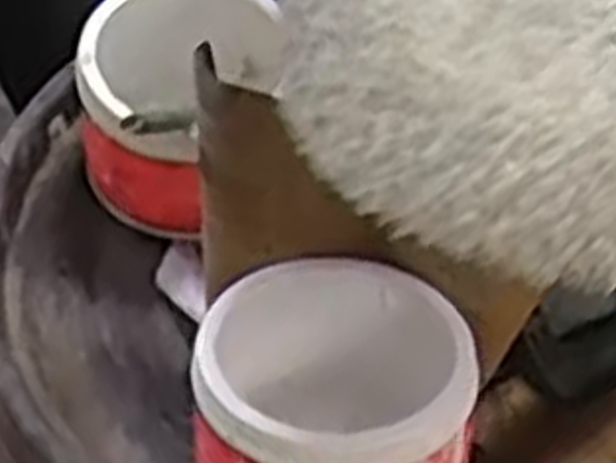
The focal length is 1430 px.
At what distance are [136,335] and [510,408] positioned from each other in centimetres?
16.6

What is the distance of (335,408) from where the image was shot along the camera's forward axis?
23.98 inches

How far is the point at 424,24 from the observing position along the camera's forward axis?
1.587 ft

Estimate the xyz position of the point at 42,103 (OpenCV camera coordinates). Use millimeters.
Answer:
(-127, -61, 692)

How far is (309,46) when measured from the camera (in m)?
0.50

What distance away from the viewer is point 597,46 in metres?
0.46

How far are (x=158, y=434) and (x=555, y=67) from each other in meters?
0.24

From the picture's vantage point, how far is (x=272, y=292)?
0.60 metres

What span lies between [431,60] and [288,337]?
0.17m

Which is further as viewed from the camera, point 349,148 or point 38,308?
point 38,308

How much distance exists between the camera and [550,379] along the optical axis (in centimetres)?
59.7

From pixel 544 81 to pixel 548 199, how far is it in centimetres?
4.4

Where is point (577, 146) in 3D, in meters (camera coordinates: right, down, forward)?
(0.083, -0.026, 0.438)

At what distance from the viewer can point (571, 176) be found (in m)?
0.44

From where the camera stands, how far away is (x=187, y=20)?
655mm

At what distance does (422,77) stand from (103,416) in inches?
8.77

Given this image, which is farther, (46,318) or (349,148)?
(46,318)

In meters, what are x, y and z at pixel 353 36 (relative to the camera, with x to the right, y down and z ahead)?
(0.016, -0.067, 0.493)

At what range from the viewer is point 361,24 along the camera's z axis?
494mm

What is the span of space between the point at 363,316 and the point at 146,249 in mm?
129
